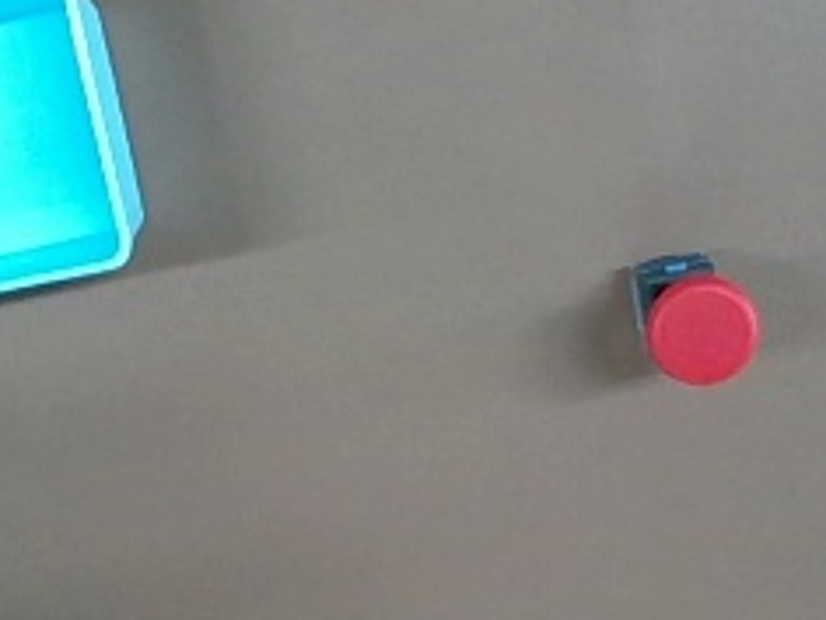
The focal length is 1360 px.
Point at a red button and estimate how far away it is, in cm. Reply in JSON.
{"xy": [705, 324], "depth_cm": 48.1}
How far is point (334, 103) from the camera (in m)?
0.536
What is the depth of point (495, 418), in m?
0.553
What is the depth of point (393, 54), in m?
0.533
